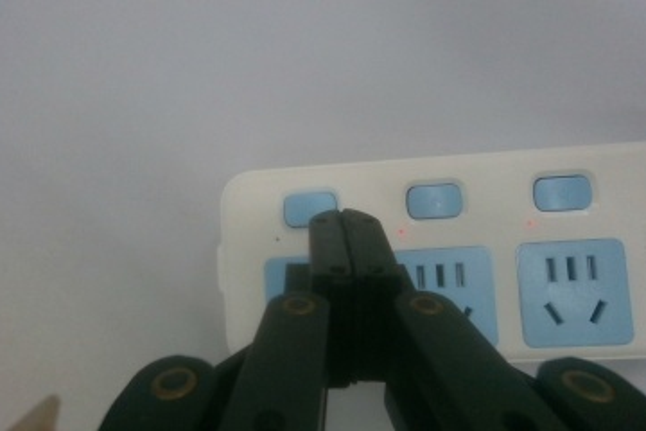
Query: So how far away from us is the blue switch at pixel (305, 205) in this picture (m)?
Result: 0.137 meters
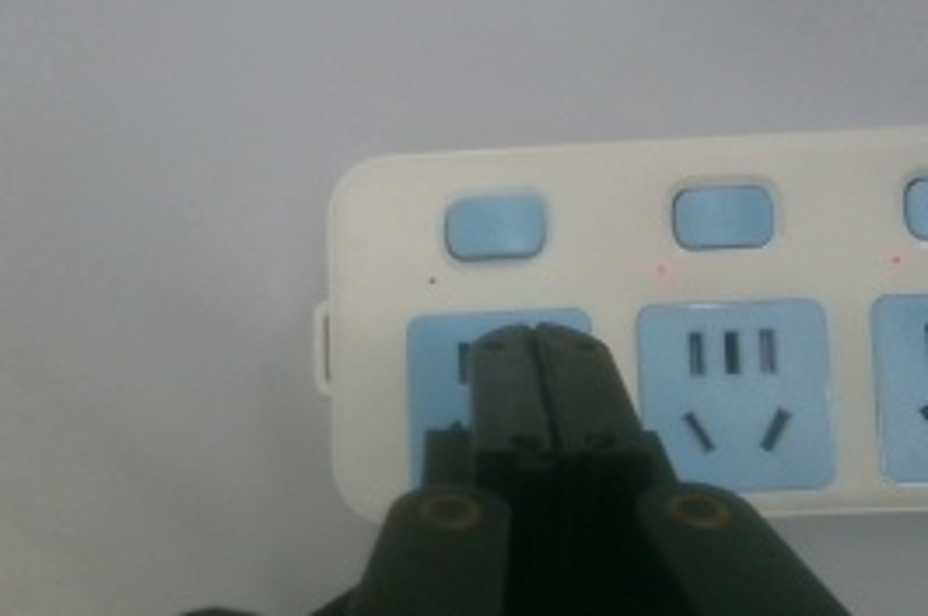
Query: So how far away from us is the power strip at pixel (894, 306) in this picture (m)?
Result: 0.137 meters
